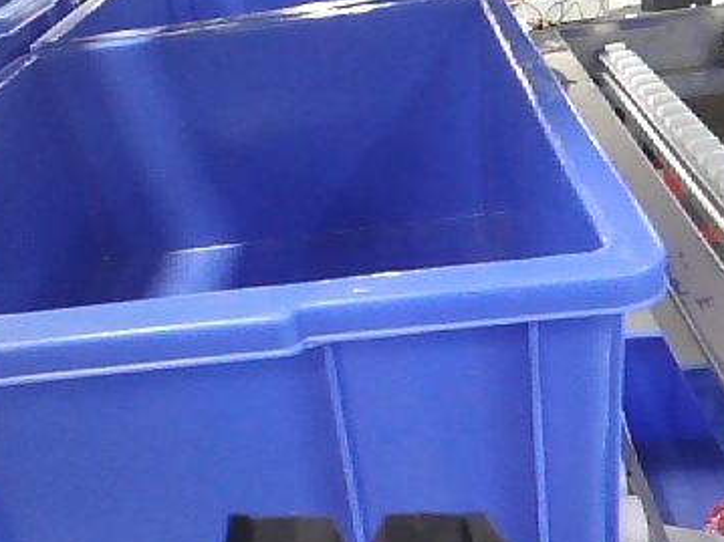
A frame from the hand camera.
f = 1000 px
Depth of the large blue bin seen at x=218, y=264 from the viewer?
76.9 cm.
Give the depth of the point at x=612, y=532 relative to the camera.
39.8 cm.
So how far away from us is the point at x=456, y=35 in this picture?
73.6 cm.
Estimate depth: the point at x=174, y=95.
75.6 cm.
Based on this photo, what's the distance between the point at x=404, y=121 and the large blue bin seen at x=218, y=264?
18.0 cm.
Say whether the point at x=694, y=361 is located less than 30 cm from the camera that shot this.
No.
